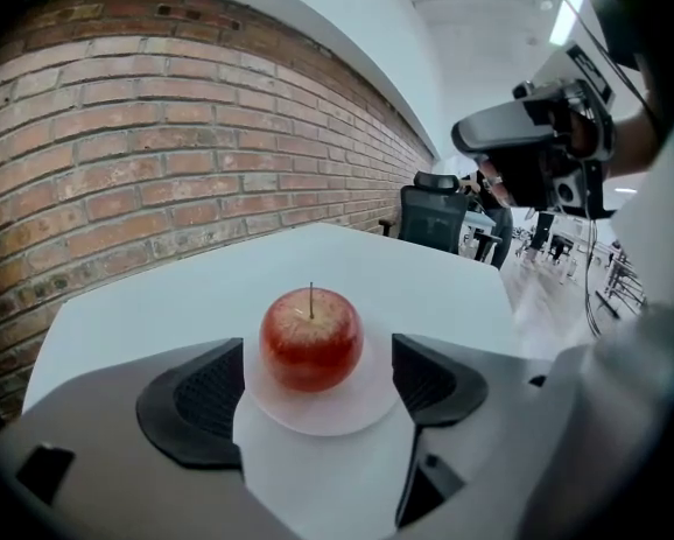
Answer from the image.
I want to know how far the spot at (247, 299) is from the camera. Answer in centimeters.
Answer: 23.0cm
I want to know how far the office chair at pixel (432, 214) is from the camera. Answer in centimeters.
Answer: 115.7cm
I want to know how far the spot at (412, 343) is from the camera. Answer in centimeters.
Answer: 7.4cm
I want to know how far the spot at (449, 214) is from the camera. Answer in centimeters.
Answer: 110.5cm
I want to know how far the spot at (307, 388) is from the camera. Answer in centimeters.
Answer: 10.2cm
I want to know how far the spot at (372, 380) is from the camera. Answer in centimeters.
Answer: 14.1cm
